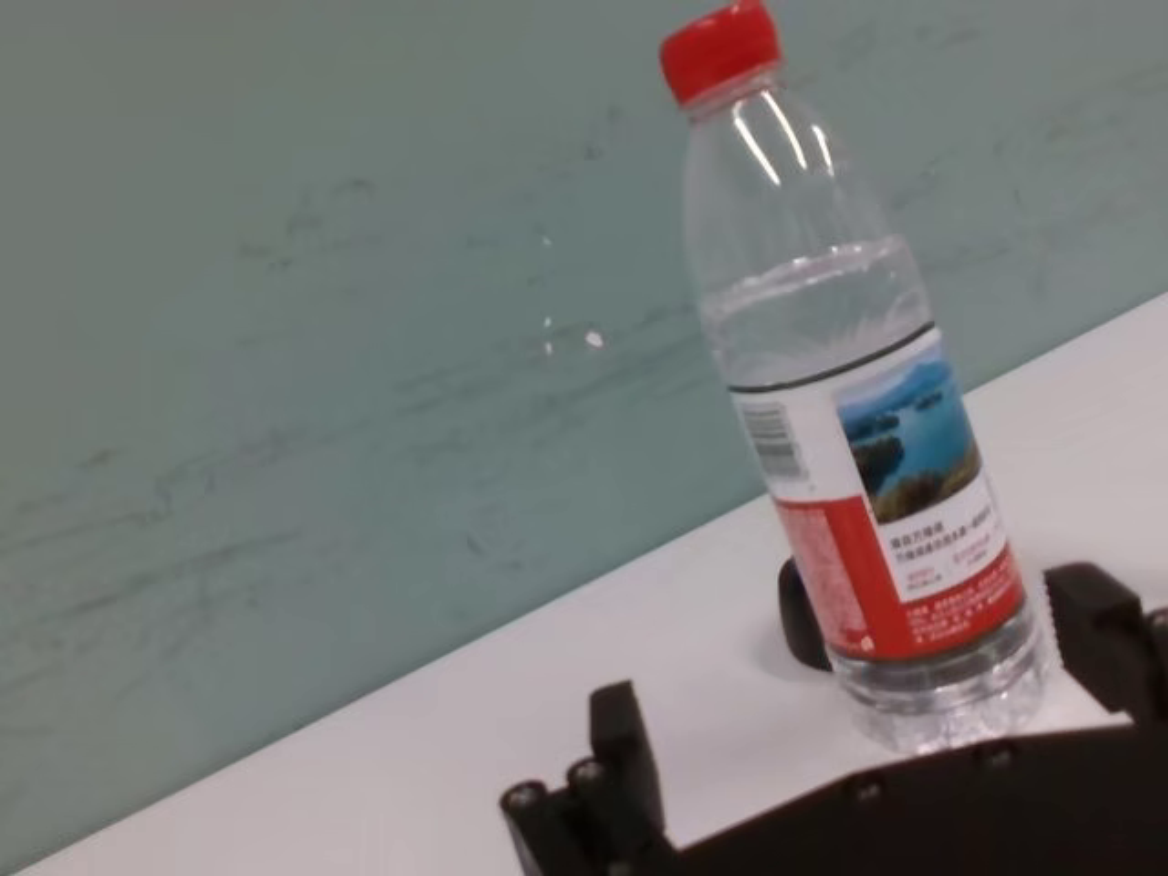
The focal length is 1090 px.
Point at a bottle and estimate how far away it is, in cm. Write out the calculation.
Position in the image: (813, 305)
Opposite edges: (740, 415), (940, 342)
Span in the image = sqrt((940 - 740)^2 + (415 - 342)^2) = 213 px
True span: about 6.0 cm
Distance = focal length * true span / span in the image = 1090 * 6.0 / 213 = 30.7 cm
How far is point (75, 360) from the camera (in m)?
0.511
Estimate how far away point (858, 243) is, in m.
0.302
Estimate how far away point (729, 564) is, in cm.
55.9
